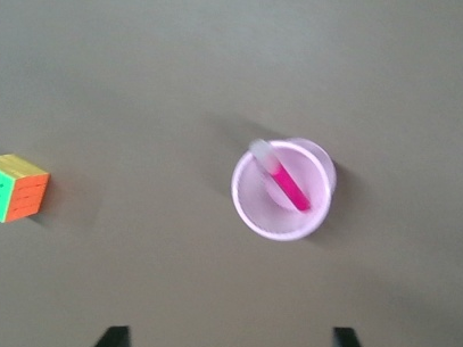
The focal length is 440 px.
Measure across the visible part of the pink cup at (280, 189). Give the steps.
Actual size ≈ 9.4 cm
Edges: (231, 189), (333, 189)
Size in the image = 333 - 231 = 102 px
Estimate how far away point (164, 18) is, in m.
0.493
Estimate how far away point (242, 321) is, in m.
0.538
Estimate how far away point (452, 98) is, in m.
0.436
